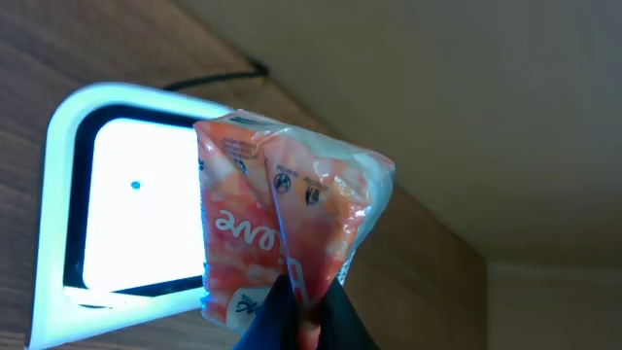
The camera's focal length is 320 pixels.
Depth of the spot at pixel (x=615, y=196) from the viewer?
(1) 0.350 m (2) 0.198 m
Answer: (1)
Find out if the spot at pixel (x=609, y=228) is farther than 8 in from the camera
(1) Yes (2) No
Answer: (1)
